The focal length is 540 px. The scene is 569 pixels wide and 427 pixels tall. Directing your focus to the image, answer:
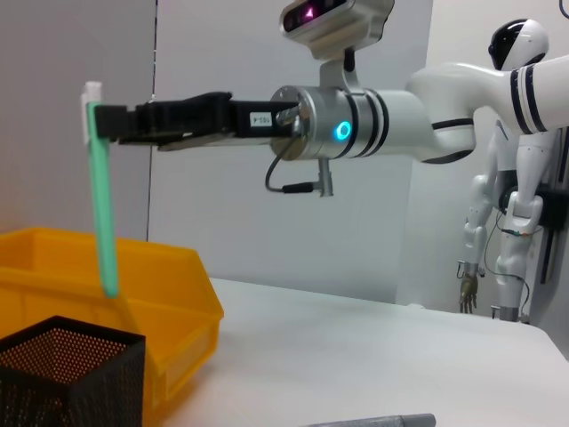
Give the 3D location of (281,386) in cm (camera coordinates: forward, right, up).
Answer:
(52.1, 0.3, -16.4)

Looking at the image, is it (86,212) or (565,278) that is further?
(565,278)

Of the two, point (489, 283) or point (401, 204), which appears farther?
point (489, 283)

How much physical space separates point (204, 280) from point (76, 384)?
24.7 cm

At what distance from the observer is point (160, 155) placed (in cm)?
83.3

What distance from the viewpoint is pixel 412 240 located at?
236.9 centimetres

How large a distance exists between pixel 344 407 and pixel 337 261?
0.353 metres

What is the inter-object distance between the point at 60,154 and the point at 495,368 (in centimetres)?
54.1

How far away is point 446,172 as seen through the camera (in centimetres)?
227.2

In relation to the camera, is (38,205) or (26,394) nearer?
(26,394)

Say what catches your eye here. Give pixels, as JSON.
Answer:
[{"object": "green stick", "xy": [103, 214]}]

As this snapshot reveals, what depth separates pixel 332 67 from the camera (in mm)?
460

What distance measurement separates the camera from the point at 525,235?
166.6cm

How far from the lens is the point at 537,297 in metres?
1.900

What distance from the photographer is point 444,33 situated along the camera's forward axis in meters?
2.206

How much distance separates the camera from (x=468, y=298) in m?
2.262

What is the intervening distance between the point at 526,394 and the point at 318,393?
8.45 inches

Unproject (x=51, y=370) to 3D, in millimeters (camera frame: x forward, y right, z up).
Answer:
(367, -152, -104)
